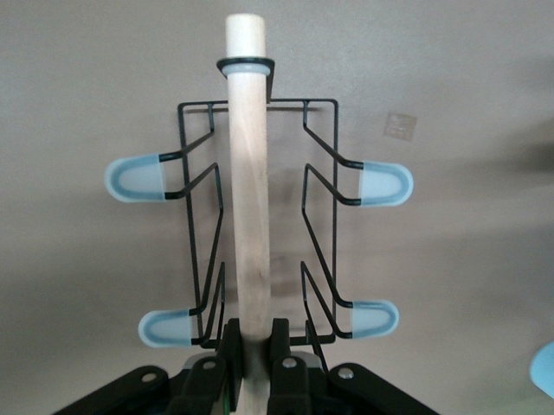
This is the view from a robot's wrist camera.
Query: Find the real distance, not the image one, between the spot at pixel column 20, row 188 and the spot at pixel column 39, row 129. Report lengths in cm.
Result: Close to 5.9 centimeters.
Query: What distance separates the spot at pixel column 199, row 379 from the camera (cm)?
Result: I'd estimate 10.9 centimeters.
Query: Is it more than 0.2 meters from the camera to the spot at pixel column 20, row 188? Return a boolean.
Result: true
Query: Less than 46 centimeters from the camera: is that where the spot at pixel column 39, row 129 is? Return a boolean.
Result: true
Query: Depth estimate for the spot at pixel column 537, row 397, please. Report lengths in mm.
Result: Looks like 417 millimeters.
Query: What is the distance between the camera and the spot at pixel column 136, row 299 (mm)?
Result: I'd say 342 millimeters.
